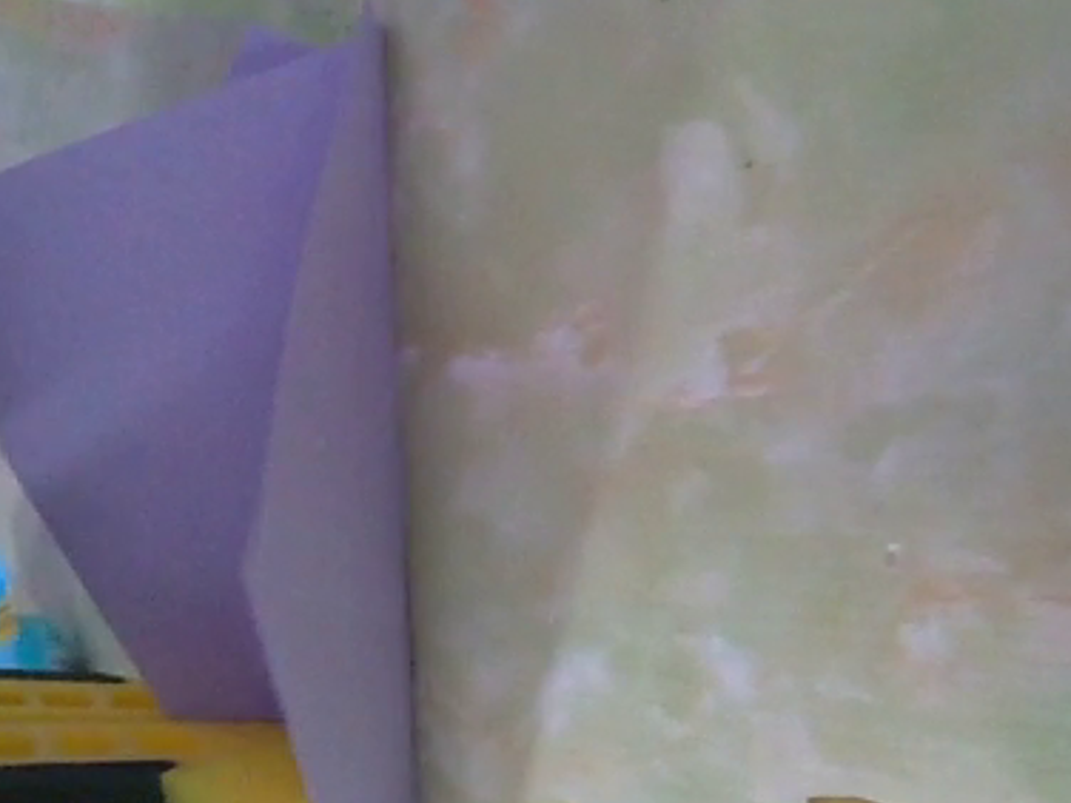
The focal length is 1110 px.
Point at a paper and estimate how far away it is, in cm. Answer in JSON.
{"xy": [158, 303], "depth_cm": 19.0}
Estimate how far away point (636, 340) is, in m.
0.158
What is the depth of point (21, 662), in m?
0.339
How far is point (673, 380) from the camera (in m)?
0.154
